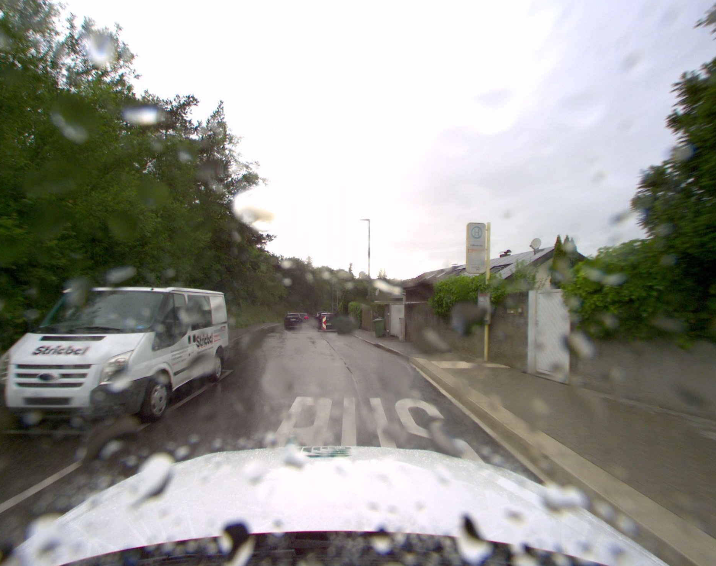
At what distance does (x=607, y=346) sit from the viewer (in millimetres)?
6721

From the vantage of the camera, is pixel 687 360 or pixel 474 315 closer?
pixel 687 360

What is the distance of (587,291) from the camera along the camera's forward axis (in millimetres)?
6423

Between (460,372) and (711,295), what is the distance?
4211mm

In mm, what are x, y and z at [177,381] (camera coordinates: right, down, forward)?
(-2872, 1530, 5472)

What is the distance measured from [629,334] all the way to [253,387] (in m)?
6.45

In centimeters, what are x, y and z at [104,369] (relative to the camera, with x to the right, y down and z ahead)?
(-312, 105, 415)

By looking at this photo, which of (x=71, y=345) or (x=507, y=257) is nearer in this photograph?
(x=71, y=345)

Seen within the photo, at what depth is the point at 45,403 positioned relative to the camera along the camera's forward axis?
388 centimetres

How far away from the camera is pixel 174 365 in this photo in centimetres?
535

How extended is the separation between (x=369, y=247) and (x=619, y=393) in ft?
69.3

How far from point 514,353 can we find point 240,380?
6.46m

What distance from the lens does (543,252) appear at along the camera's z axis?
2567cm

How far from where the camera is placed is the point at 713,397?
508 centimetres

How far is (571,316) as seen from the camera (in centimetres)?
746

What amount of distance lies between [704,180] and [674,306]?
1.72m

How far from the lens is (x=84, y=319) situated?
13.7 ft

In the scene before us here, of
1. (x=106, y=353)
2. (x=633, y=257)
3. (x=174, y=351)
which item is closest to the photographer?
(x=106, y=353)

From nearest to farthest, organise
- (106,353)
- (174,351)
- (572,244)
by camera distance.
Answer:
1. (106,353)
2. (174,351)
3. (572,244)

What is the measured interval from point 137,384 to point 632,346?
7278 mm

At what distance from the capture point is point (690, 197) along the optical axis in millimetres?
5219

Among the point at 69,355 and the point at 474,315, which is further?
the point at 474,315

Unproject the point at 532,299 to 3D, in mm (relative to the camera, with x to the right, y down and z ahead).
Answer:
(3779, 381, 8692)
